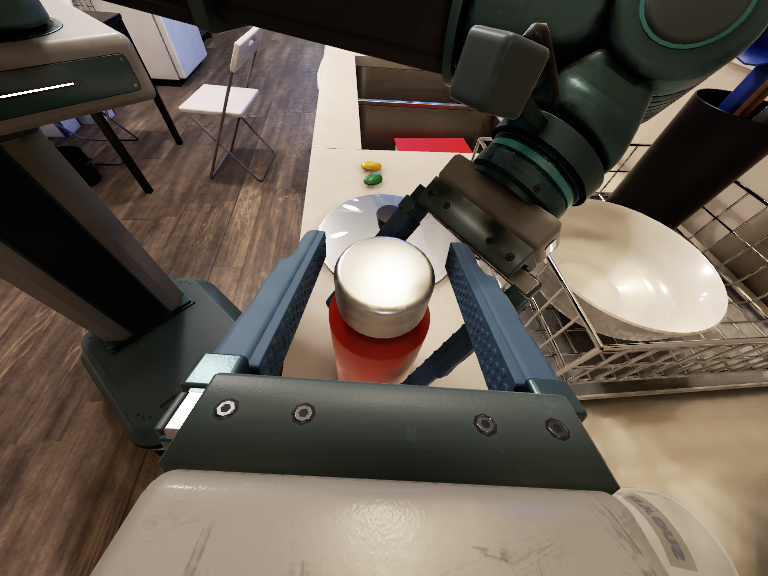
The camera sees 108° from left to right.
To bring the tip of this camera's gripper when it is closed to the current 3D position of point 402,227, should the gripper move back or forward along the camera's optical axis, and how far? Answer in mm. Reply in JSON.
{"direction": "forward", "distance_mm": 39}

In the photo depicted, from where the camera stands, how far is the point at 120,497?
3.012 ft

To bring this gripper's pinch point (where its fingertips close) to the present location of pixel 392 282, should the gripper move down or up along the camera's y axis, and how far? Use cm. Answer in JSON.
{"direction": "down", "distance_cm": 2.0}

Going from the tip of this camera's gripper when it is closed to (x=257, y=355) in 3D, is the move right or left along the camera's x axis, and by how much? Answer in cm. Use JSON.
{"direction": "left", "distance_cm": 3.8}

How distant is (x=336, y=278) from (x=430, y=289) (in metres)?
0.050

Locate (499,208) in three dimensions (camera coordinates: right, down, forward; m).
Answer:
(0.067, -0.046, 0.160)

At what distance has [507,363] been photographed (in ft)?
0.283

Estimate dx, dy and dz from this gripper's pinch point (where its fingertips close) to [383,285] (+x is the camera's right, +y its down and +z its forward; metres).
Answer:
(-0.002, 0.022, -0.023)

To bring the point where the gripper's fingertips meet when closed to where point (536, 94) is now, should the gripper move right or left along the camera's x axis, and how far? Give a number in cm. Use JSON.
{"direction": "right", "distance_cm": 8.1}

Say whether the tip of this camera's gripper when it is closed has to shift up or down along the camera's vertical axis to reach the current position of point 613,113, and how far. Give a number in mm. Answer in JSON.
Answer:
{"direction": "up", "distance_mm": 62}

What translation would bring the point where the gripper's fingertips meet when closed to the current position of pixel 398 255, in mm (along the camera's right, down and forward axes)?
(6, 5, -9)

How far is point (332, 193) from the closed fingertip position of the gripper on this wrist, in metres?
0.358

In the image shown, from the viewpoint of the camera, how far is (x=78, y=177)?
0.663 meters

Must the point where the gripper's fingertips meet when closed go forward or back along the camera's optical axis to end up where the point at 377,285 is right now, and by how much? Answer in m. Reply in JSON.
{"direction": "back", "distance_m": 0.023}

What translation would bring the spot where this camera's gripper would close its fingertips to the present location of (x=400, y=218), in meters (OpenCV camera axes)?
(0.010, -0.028, 0.039)

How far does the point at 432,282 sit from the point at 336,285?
51 millimetres

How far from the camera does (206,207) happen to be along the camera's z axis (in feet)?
5.830

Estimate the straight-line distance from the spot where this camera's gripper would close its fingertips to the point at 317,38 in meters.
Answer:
0.162

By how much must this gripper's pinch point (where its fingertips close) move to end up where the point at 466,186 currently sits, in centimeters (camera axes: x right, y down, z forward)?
(4.9, -4.0, 0.6)

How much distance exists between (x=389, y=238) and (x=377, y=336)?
58 mm
